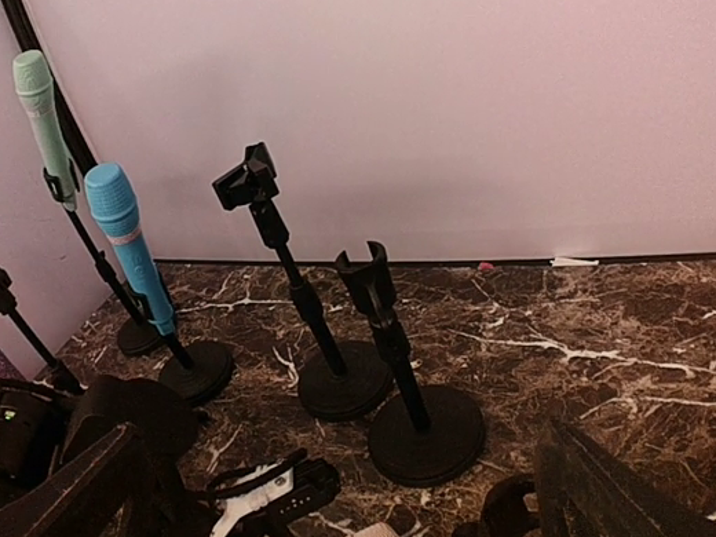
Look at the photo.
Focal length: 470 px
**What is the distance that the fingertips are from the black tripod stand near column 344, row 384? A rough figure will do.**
The black tripod stand near column 344, row 384 lies roughly 16 in from the fingertips.

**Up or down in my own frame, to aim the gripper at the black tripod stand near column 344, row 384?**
To aim directly at the black tripod stand near column 344, row 384, the end effector must shift, in its own frame, down.

